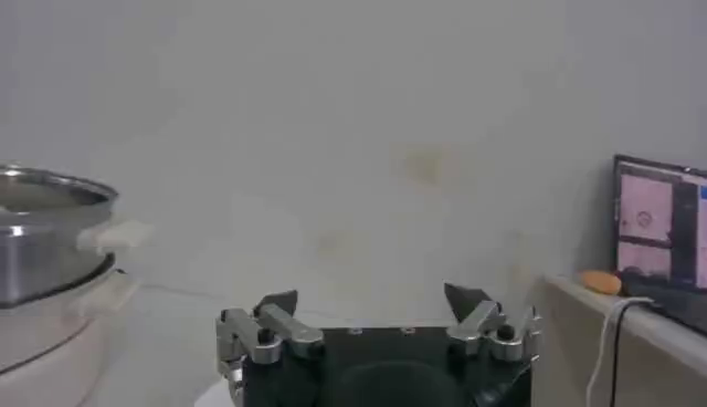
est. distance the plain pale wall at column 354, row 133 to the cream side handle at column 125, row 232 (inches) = 16
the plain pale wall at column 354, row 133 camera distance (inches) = 25
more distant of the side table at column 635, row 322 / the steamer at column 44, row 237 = side table
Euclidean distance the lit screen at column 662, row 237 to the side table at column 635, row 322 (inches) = 10
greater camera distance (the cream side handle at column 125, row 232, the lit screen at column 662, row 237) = lit screen
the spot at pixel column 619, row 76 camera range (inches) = 26
